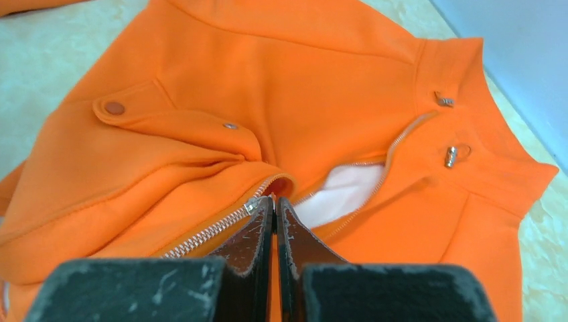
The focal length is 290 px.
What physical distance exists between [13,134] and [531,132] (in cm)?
62.7

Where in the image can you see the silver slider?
[253,204]

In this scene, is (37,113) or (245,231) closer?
(245,231)

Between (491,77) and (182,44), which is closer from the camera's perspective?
(182,44)

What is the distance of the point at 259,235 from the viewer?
92 mm

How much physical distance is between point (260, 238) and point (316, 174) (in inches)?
8.13

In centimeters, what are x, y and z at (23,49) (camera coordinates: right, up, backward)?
(-28.4, 12.4, -31.2)

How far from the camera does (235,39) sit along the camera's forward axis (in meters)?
0.342

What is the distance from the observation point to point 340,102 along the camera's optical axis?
0.335 metres

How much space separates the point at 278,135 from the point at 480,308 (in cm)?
28.0

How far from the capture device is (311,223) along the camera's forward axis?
0.280 metres

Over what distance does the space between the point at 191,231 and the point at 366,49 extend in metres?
0.312

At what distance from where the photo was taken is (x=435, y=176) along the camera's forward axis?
32.1 cm

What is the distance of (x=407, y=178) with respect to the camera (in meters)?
0.295

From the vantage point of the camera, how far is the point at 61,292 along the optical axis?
0.100 ft

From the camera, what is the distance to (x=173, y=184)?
0.655ft

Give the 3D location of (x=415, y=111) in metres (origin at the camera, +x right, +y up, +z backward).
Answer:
(0.157, 0.062, -0.344)

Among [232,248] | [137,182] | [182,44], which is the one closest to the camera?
[232,248]
